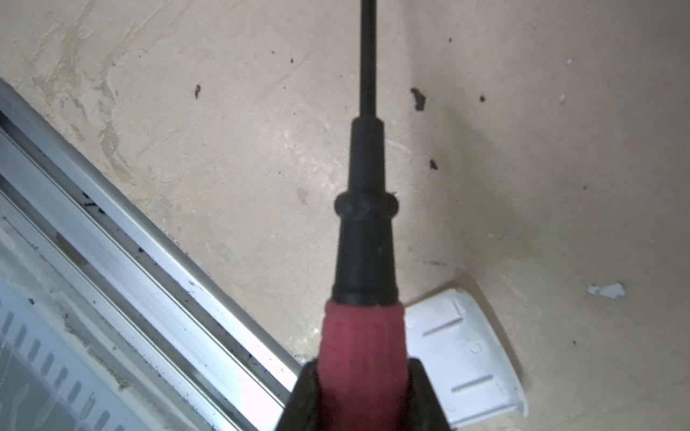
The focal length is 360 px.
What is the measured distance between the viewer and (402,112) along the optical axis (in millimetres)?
128

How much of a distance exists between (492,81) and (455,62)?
0.54 inches

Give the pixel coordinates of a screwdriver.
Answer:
(367,29)

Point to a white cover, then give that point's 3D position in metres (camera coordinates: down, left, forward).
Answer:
(465, 358), at (0.050, -0.046, 0.142)

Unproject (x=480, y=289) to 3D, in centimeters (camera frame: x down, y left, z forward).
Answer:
(2.5, -5.1, 13.6)

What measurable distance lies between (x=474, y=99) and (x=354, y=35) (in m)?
0.048

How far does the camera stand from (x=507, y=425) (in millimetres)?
147

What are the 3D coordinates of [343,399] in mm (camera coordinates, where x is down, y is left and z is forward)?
(35, 0, 80)

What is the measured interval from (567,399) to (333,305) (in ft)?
0.355

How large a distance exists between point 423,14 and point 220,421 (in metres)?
0.200

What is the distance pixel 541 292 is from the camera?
129mm

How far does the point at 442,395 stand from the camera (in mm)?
150

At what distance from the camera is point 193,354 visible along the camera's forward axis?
19.1 cm

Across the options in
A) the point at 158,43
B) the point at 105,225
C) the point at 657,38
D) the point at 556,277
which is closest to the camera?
the point at 657,38

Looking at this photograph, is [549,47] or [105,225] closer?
[549,47]

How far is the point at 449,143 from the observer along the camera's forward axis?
12.6cm

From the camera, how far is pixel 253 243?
0.531 feet

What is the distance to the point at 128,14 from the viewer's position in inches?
5.97

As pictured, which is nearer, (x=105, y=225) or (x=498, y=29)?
(x=498, y=29)
